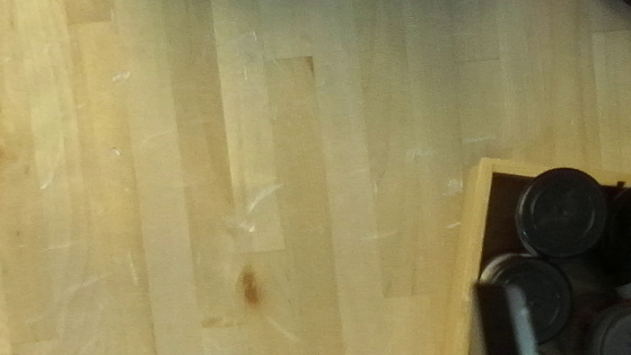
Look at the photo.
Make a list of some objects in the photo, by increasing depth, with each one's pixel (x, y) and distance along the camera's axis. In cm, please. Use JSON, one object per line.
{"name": "spice jar", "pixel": [563, 212], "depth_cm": 45.7}
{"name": "spice jar", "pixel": [546, 291], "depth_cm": 46.3}

